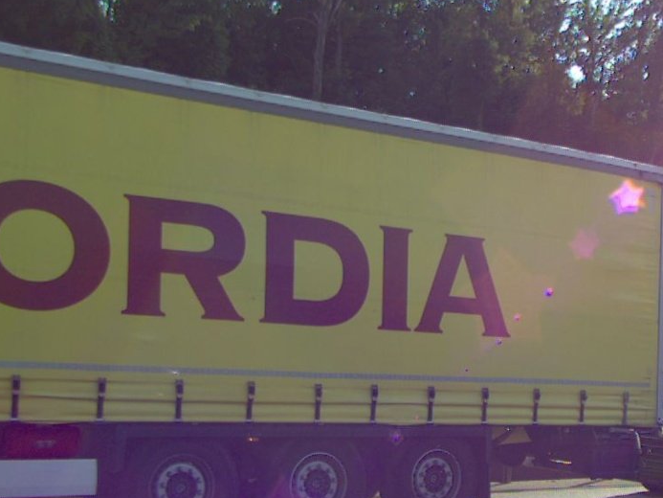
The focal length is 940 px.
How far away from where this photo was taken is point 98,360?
8.11 metres

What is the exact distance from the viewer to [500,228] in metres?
9.94

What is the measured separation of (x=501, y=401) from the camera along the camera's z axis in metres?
9.79

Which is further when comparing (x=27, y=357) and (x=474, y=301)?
(x=474, y=301)

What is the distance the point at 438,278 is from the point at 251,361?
2149 millimetres

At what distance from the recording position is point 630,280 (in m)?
10.7

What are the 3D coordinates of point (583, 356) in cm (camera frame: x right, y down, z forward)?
(282, 113, 1026)

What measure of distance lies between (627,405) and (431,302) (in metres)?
2.85

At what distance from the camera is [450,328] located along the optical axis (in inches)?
377

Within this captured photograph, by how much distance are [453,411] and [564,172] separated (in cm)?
290

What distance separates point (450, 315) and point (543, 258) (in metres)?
1.38

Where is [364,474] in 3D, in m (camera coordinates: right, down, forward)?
(0.40, 2.67, 11.51)

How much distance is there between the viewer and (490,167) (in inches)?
394

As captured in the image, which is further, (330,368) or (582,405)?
(582,405)

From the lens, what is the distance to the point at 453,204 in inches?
384

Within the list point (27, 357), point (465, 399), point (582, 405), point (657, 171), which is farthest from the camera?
point (657, 171)

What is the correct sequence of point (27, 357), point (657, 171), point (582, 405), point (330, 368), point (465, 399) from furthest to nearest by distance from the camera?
point (657, 171), point (582, 405), point (465, 399), point (330, 368), point (27, 357)

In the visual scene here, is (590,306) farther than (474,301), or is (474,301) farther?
(590,306)

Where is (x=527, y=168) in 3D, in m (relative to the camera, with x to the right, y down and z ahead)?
(2.13, -0.84, 10.21)

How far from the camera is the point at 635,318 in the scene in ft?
34.9

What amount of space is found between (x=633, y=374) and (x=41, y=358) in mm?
6451

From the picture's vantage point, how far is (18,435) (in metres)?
8.03

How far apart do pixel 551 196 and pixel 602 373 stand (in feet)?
6.65
